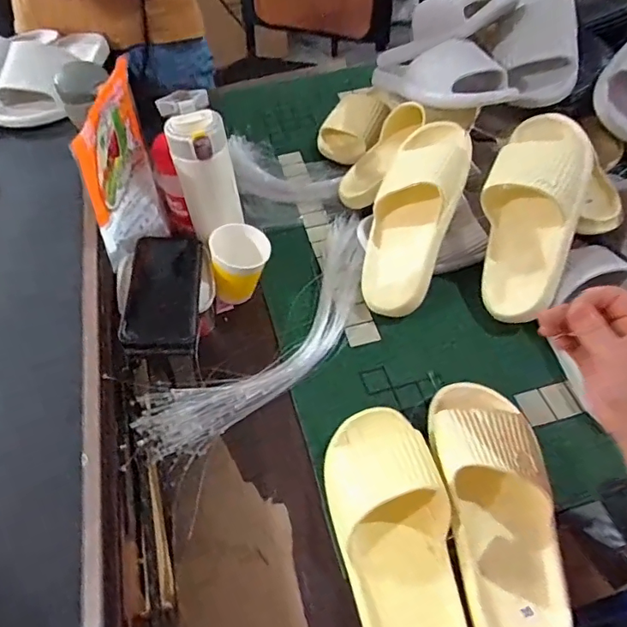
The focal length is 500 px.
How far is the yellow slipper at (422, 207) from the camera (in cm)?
62.2
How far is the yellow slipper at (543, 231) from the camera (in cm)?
59.6
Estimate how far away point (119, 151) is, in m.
0.586
